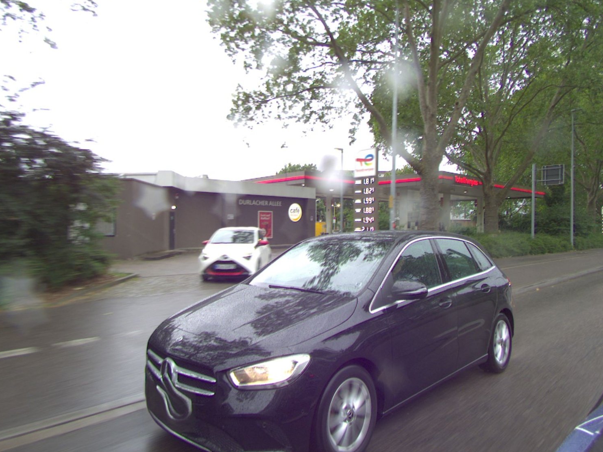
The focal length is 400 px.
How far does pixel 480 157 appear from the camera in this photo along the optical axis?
35.2 meters

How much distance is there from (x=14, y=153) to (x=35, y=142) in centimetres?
43

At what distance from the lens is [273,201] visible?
28.3m

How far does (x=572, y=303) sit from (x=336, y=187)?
2866cm

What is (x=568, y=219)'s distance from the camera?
35.6m

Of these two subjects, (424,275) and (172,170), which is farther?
(172,170)

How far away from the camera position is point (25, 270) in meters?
7.18

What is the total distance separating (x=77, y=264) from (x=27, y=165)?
2.40 meters

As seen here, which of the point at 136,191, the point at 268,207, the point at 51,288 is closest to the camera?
the point at 51,288

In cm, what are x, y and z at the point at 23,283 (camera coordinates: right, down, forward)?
(-596, 119, 816)

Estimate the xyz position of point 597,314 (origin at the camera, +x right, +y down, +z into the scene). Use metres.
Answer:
(5.38, 1.55, 7.91)

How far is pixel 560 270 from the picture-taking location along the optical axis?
15052 millimetres

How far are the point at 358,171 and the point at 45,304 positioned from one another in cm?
1157

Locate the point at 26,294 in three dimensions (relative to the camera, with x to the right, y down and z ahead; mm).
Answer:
(-5147, 1237, 7111)

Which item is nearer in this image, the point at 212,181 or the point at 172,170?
the point at 172,170

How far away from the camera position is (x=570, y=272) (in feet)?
48.6

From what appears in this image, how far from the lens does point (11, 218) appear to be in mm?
7490

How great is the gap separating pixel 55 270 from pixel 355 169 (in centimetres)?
1102

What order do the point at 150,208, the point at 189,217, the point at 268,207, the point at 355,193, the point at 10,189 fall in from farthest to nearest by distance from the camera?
the point at 268,207 > the point at 189,217 > the point at 150,208 > the point at 355,193 > the point at 10,189

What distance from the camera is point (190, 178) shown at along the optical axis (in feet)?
76.2

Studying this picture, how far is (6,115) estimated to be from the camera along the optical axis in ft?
25.4

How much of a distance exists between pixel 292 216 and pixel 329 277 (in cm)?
2478

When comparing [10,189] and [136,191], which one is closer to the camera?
[10,189]
